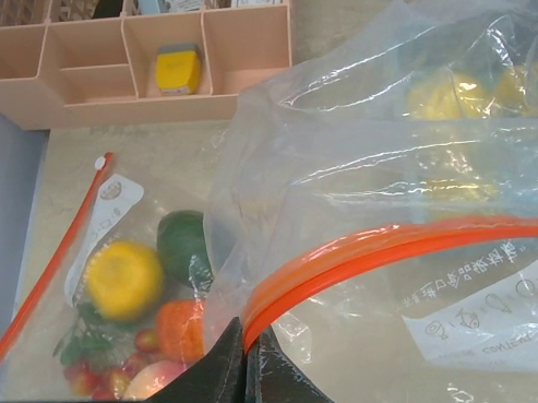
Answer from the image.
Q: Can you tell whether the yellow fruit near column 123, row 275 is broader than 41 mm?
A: yes
